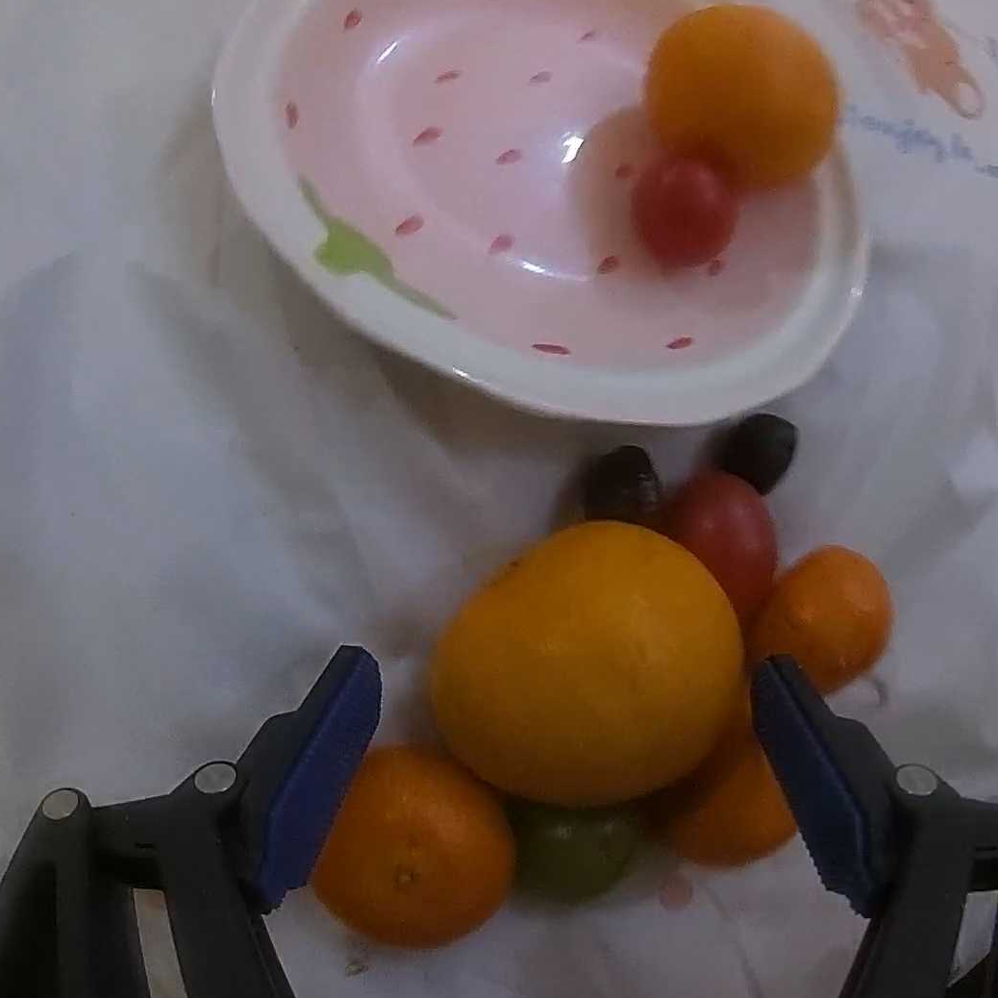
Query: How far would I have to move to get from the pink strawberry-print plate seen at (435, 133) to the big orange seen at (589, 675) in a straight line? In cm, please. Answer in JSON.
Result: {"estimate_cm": 14.7}
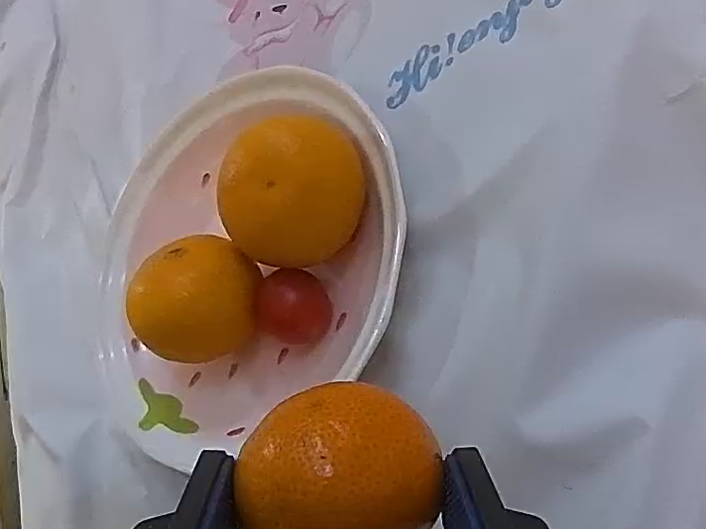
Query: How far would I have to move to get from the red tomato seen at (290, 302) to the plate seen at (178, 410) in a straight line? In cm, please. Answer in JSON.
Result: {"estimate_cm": 9.2}
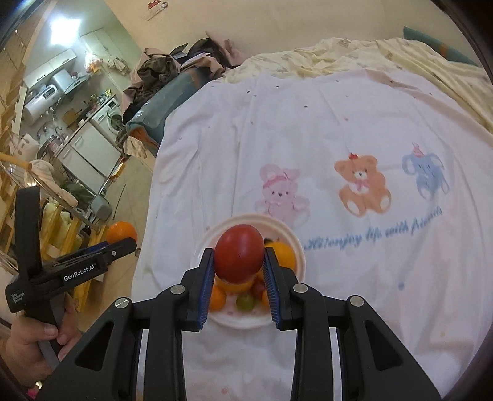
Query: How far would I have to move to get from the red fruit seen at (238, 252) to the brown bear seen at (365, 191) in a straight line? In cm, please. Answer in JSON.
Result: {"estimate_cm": 29.8}
